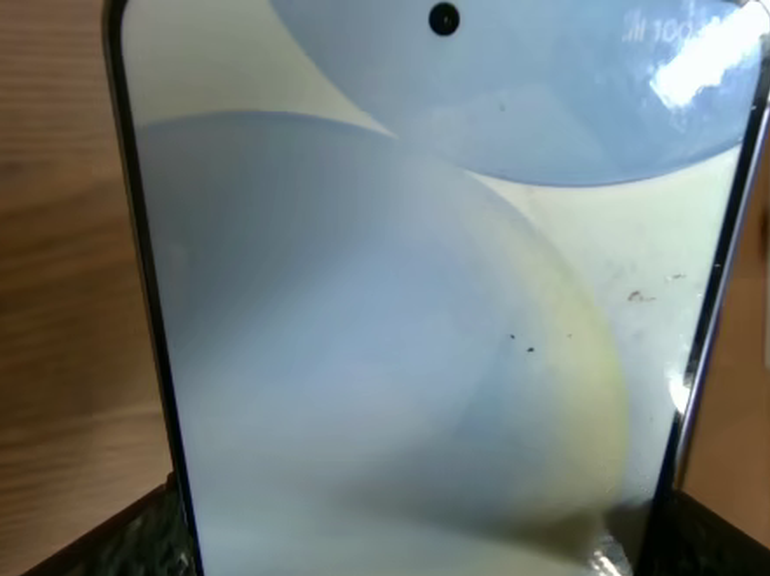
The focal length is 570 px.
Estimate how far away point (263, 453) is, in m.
0.081
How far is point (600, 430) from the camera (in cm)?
8.2
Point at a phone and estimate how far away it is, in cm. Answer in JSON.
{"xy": [439, 176], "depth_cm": 6.9}
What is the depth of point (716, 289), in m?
0.076
